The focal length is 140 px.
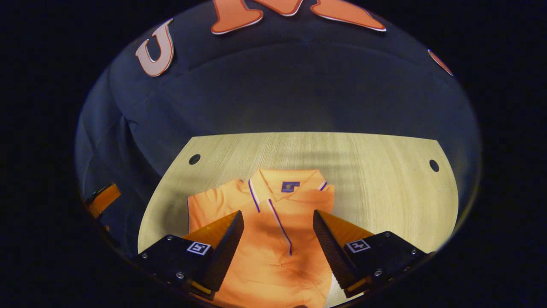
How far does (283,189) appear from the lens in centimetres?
29.7

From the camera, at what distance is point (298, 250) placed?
183 mm

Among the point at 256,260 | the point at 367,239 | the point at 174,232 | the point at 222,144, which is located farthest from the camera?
the point at 222,144

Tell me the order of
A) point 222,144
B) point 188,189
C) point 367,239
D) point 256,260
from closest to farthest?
point 367,239, point 256,260, point 188,189, point 222,144

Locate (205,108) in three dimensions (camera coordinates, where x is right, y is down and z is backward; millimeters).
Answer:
(-234, -187, -397)

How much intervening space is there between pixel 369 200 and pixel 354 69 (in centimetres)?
31.7

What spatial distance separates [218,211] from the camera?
27.6cm

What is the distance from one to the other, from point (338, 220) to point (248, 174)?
272 mm

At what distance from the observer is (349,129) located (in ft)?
1.189

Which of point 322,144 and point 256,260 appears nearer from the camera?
point 256,260

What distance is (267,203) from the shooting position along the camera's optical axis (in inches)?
10.27

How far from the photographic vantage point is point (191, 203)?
0.951 ft

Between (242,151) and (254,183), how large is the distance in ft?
0.509

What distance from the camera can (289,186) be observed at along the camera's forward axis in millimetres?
299

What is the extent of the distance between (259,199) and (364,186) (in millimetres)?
237

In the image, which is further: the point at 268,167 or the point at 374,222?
the point at 268,167

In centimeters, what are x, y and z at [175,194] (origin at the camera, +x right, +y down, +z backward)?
(-30.8, 13.3, -33.4)

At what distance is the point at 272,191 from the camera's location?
0.966ft

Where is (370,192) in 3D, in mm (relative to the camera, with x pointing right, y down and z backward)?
(212, 87, -240)

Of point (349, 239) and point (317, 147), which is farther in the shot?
point (317, 147)

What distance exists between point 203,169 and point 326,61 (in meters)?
0.466

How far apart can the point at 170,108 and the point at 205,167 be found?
0.317 m

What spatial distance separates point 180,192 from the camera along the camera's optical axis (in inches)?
13.29
